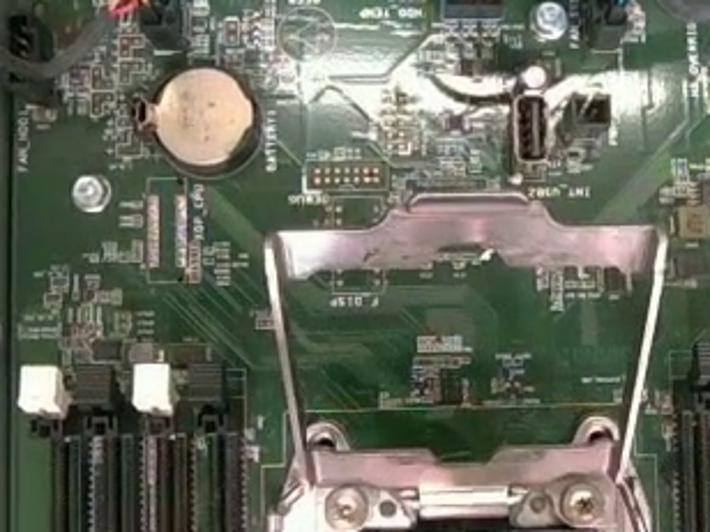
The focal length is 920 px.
Prompt: Edge to edge, how wide is the coin battery in millimetres? If something is missing from the image, reply 'n/a'.
Response: 23 mm

